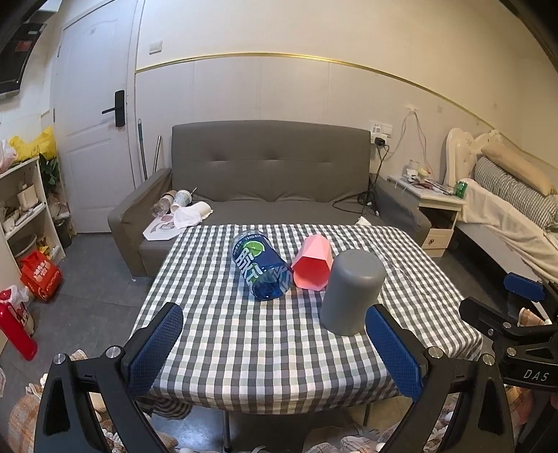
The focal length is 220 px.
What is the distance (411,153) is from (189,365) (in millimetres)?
1672

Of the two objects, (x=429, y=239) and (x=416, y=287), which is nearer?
(x=416, y=287)

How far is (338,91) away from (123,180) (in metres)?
1.502

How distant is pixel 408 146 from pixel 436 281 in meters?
1.289

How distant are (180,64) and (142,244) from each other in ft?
3.452

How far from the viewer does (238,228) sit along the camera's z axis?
20.17 inches

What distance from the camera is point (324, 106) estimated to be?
3.825 feet

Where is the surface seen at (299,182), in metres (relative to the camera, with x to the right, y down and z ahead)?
(0.116, -0.247, 1.219)

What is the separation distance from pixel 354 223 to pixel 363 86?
2.870ft

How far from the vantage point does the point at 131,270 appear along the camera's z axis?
85.2cm

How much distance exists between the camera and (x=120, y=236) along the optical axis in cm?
75.1

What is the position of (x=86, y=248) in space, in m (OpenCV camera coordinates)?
(-1.462, 0.137, 1.221)

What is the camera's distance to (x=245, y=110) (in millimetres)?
1147

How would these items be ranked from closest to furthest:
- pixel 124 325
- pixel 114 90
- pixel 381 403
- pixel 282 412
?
1. pixel 282 412
2. pixel 381 403
3. pixel 124 325
4. pixel 114 90

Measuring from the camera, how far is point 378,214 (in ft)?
3.692

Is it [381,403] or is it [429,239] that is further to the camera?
[429,239]

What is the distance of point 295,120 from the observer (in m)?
1.198

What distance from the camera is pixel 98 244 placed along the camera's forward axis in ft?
4.184

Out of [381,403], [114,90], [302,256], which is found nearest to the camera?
[302,256]

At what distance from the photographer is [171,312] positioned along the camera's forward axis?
9.3cm

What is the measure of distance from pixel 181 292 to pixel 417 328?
0.375 m

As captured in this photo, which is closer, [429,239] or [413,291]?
[413,291]

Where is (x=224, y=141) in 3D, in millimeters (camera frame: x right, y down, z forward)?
(-292, -469, 1132)
